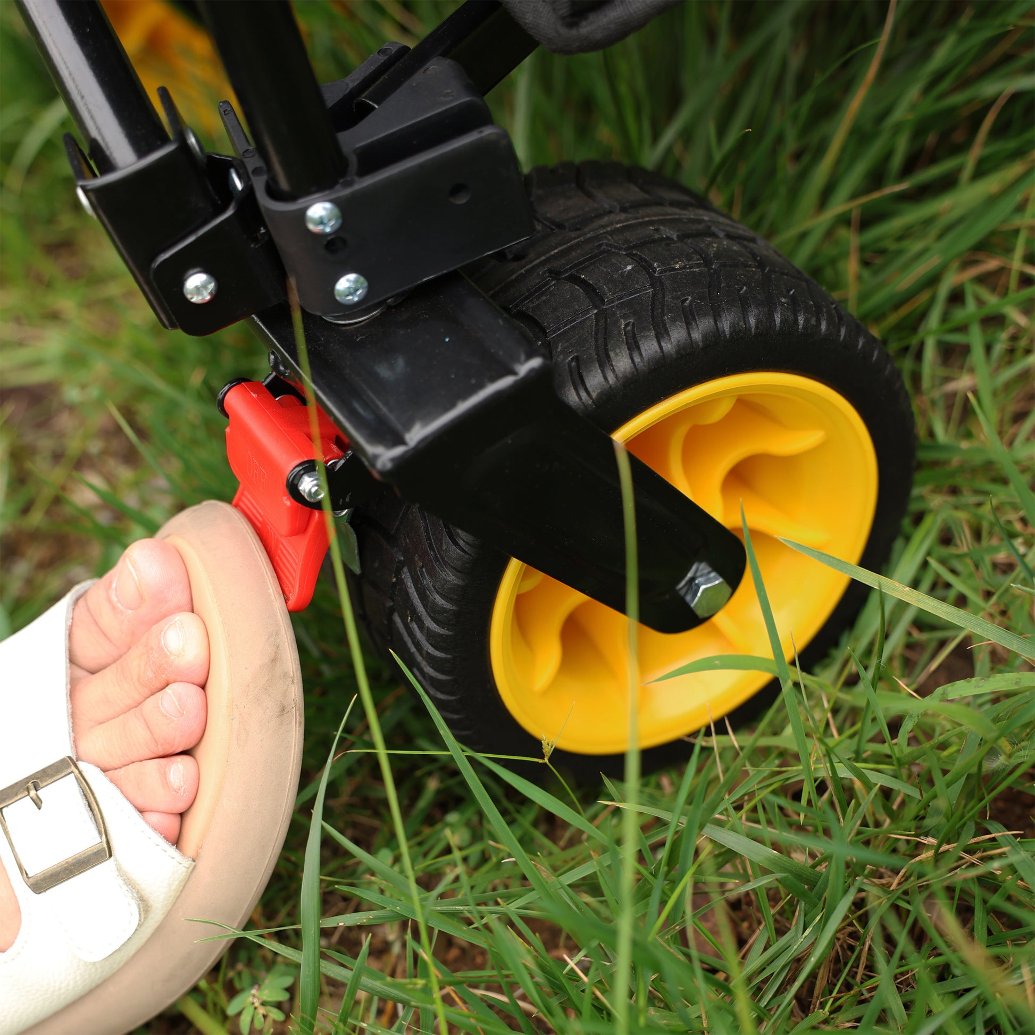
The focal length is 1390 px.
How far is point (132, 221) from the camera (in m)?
0.34
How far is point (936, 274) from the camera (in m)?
0.52
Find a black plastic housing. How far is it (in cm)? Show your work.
Pixel: (501, 447)
Endpoints: (277, 306), (733, 588)
Size in pixels = √((733 - 277)² + (588 - 306)²) = 536 px
True size ≈ 13.7 cm
Depth = focal length × true size / size in pixels = 1390 × 13.7 / 536 = 35.5 cm
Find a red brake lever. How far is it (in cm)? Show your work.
Pixel: (267, 474)
Endpoints: (257, 381), (302, 609)
Size in pixels = √((302 - 257)² + (609 - 381)²) = 232 px
True size ≈ 6.6 cm
Depth = focal length × true size / size in pixels = 1390 × 6.6 / 232 = 39.5 cm
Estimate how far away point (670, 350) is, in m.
0.37
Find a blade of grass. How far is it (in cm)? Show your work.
Pixel: (779, 667)
Endpoints: (742, 503), (815, 799)
Size in pixels = √((815 - 742)² + (799 - 503)²) = 305 px
True size ≈ 8.1 cm
Depth = focal length × true size / size in pixels = 1390 × 8.1 / 305 = 36.9 cm
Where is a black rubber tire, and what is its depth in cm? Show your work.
Pixel: (618, 361)
Endpoints: (415, 676), (754, 237)
Size in pixels = √((754 - 415)² + (676 - 237)²) = 555 px
True size ≈ 15.7 cm
Depth = focal length × true size / size in pixels = 1390 × 15.7 / 555 = 39.3 cm
